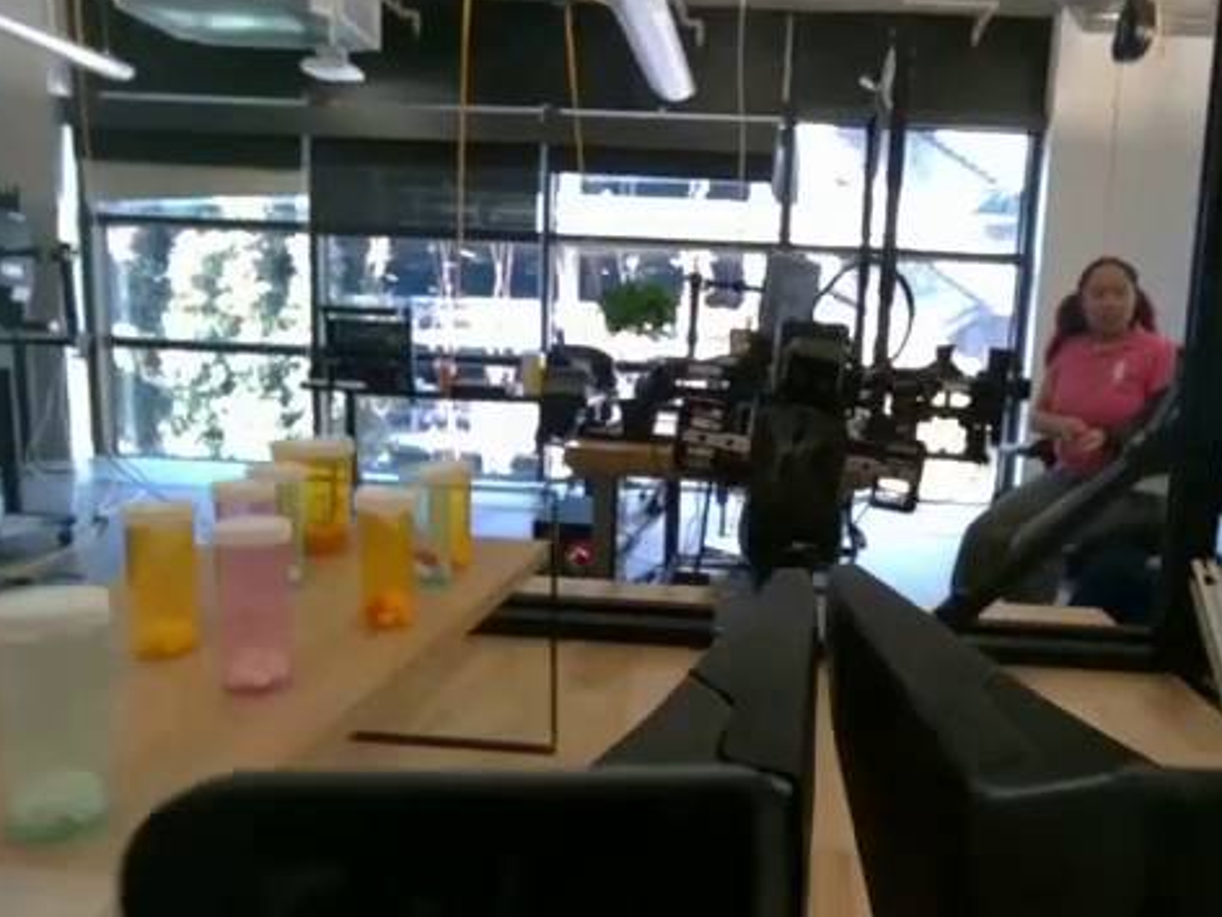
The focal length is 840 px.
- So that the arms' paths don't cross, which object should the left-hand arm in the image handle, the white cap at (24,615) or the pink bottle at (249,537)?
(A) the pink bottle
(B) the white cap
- B
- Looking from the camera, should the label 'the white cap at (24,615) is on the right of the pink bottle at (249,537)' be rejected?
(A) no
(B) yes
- B
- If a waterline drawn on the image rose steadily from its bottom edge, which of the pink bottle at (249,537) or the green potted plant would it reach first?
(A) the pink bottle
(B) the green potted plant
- A
